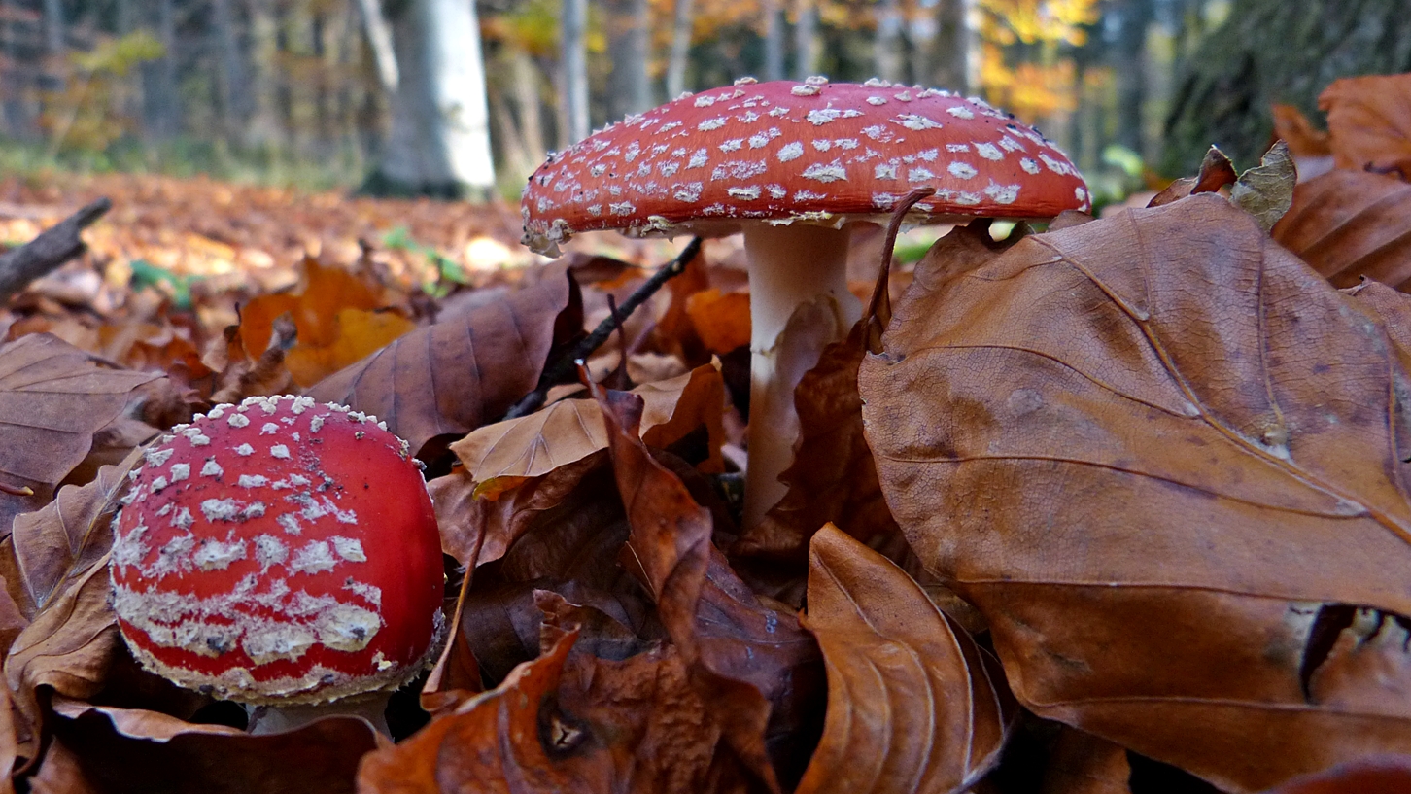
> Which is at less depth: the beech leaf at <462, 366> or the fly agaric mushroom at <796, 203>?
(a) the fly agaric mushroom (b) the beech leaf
a
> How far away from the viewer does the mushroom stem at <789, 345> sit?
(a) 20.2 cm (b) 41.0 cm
a
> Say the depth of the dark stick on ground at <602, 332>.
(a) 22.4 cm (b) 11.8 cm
a
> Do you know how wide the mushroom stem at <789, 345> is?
1.7 cm
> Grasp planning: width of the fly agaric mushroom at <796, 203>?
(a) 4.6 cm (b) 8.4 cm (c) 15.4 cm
b
